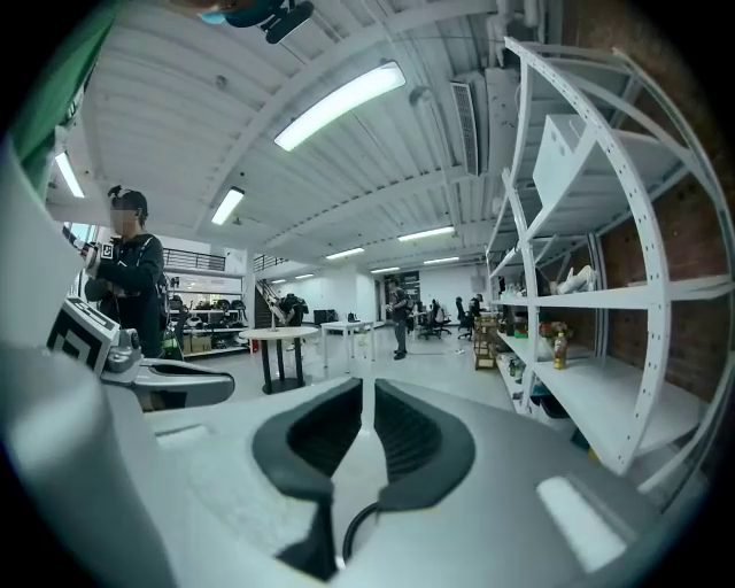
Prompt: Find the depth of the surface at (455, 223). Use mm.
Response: 3524 mm

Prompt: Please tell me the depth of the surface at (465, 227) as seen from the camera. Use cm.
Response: 366.8 cm

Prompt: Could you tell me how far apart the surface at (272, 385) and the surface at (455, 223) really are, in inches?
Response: 179.6 in

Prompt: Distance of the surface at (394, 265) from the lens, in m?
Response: 5.656 m

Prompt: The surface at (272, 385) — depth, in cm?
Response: 196.9 cm

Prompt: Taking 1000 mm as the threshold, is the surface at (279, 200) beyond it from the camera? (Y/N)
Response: Y

